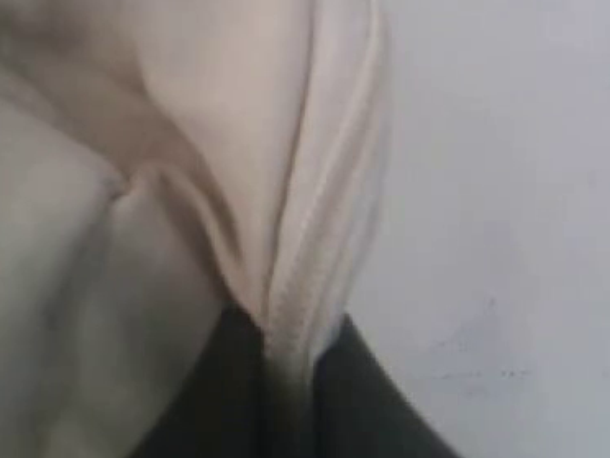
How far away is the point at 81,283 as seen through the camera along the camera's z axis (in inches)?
6.63

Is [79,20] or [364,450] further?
[79,20]

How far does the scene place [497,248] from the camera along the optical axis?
23.7cm

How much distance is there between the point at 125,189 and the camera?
17.0 centimetres

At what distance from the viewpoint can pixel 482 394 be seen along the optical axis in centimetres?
23.8

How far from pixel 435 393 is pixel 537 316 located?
3.7cm

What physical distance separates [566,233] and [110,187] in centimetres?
13.8

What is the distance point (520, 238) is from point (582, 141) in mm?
35

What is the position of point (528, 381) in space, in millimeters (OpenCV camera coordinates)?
(64, 43, 240)

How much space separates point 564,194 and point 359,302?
0.07 meters

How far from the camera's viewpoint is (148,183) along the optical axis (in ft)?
0.56

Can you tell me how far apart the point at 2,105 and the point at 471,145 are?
0.424 ft

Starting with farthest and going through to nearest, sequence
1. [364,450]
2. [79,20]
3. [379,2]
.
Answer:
[379,2] > [79,20] > [364,450]

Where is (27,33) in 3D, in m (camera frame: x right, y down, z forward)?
(-0.061, -0.043, 0.174)

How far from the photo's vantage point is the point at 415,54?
22.9cm

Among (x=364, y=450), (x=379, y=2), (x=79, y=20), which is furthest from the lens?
(x=379, y=2)

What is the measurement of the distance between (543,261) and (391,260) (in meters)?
0.05

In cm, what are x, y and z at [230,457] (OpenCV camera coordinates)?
(-0.8, 2.3, 8.3)

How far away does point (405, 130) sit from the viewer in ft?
0.75

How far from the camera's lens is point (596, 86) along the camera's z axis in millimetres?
242

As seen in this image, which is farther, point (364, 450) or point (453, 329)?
point (453, 329)

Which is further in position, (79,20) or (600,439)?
(600,439)

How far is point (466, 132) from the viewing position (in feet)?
0.77
